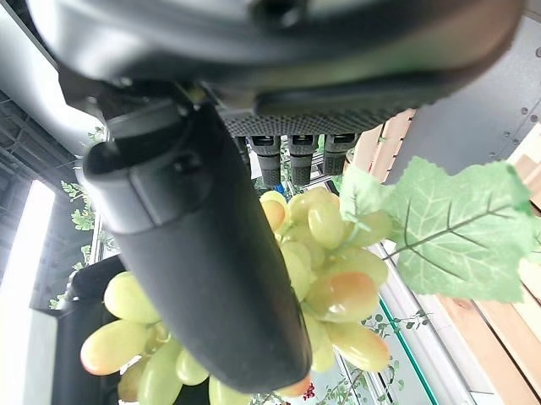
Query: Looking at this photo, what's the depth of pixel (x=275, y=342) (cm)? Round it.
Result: Roughly 8 cm
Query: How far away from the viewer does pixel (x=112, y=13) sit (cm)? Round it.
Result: Roughly 4 cm
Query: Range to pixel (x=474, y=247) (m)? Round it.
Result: Roughly 0.11 m
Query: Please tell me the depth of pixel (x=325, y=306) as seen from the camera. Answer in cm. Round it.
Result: Roughly 12 cm
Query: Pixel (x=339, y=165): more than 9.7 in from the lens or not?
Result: No
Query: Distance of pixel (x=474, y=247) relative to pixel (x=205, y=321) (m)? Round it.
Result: Roughly 0.11 m
